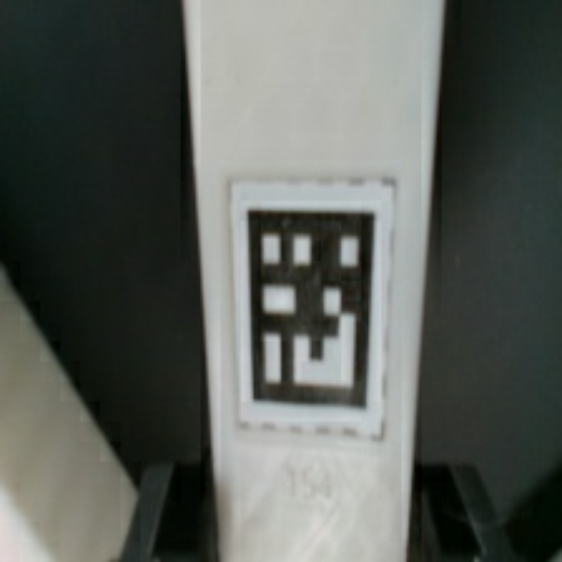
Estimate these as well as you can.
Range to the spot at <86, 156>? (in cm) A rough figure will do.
11 cm

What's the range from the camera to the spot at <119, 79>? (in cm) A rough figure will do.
10 cm

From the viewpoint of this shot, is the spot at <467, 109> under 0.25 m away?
yes

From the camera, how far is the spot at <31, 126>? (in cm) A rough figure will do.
11 cm

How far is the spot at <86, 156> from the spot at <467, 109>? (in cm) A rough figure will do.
10 cm

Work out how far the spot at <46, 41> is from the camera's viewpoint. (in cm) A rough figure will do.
10 cm

